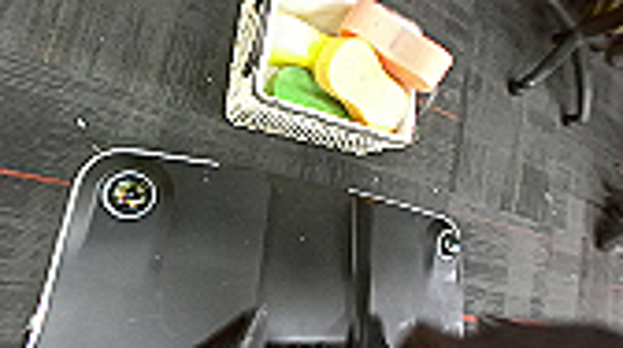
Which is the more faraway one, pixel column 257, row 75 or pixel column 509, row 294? Pixel column 509, row 294, I'd say.
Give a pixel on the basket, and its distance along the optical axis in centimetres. column 305, row 124, 66.2 centimetres
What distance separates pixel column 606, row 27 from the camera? 116.3 centimetres.
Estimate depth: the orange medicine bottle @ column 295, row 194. I can't answer that: there isn't an orange medicine bottle in the photo.
